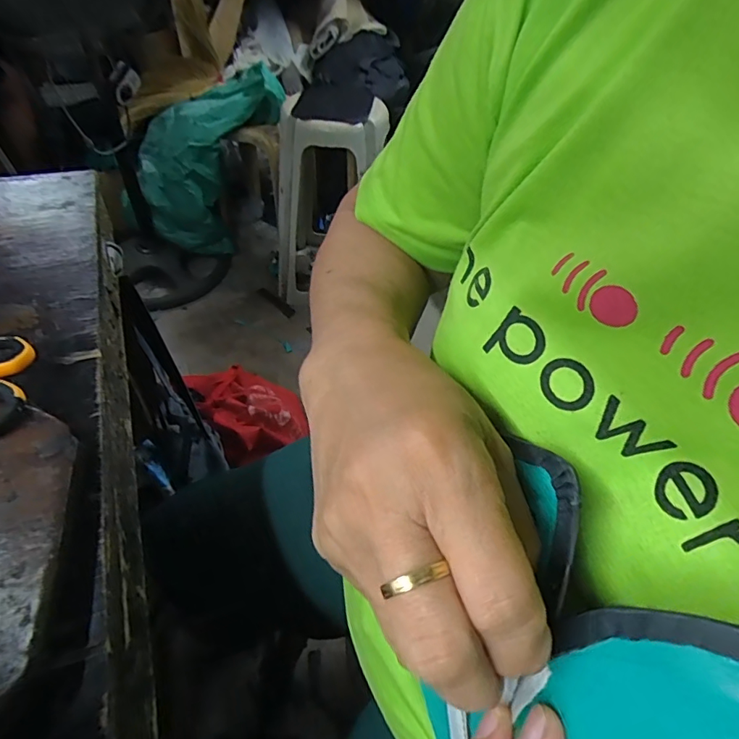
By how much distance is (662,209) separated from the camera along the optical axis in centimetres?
15.3

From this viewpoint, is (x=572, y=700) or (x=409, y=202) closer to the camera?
(x=572, y=700)

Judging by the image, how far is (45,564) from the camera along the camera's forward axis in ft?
0.823

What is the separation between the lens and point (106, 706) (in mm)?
227

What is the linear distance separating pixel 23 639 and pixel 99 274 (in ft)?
1.126

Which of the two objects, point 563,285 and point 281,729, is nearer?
point 563,285

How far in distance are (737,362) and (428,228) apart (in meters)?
0.178

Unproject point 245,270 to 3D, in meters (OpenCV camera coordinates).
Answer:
(-0.419, -0.336, 1.619)

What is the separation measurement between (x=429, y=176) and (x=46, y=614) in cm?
30.3

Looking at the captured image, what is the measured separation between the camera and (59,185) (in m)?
0.571

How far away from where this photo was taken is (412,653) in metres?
0.121

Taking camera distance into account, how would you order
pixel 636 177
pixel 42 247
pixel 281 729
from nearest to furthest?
pixel 636 177
pixel 42 247
pixel 281 729

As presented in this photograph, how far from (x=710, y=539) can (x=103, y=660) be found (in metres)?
0.274

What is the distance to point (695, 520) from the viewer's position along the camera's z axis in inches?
5.81

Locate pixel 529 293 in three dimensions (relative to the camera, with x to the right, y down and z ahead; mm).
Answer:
(62, -29, 185)

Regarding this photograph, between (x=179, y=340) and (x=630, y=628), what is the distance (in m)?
1.448

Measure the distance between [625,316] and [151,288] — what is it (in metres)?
1.614

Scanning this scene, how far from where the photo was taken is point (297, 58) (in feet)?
4.904

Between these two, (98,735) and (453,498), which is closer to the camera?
(453,498)

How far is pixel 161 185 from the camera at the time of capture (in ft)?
4.898

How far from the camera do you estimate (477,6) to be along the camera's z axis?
20.9 cm

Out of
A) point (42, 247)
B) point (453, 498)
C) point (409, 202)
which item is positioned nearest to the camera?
point (453, 498)

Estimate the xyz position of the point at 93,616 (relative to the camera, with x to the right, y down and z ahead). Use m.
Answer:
(-0.146, 0.131, 0.253)
